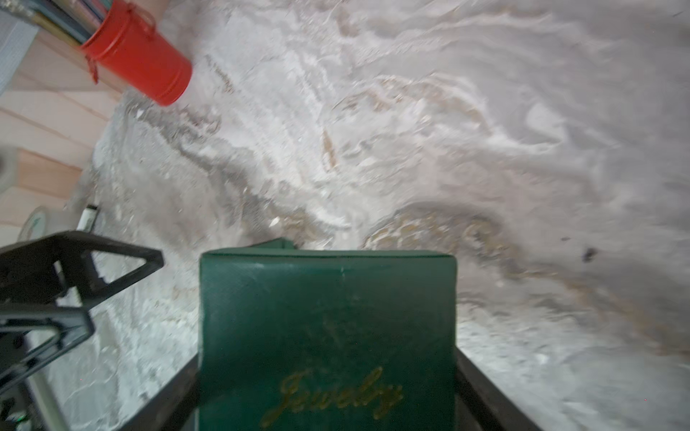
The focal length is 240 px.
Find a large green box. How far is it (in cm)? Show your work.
Pixel: (327, 343)
Endpoints: (201, 336), (454, 336)
Size in the image = 454 - 201 = 253 px
Actual size: about 7.6 cm
Depth = focal length * actual size / size in the image = 240 * 7.6 / 253 = 7.2 cm
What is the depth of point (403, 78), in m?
0.254
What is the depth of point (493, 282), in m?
0.180
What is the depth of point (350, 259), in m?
0.073
